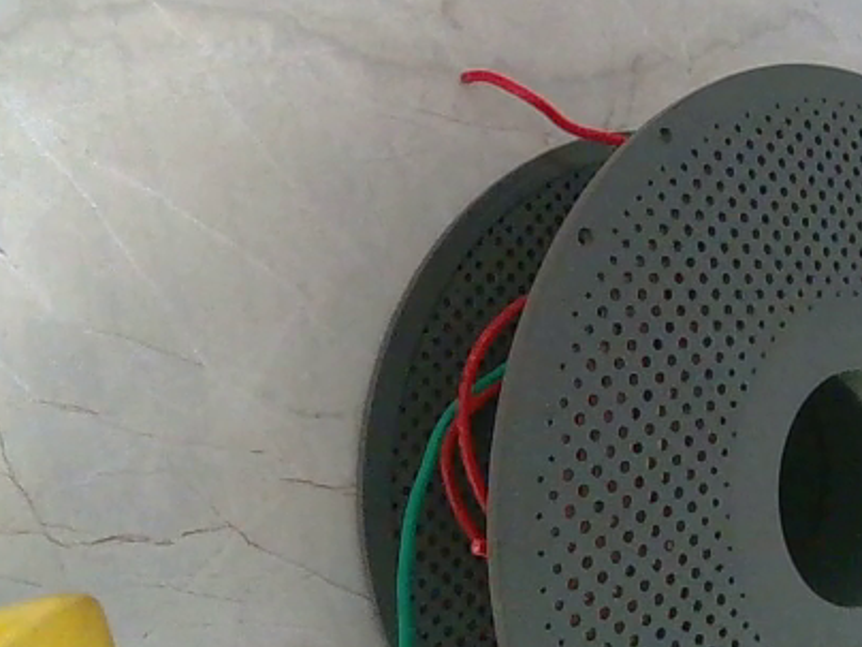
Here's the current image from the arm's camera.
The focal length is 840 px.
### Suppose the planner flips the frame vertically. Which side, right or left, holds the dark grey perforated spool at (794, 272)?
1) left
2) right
2

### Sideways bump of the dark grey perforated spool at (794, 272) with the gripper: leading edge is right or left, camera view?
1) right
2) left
1

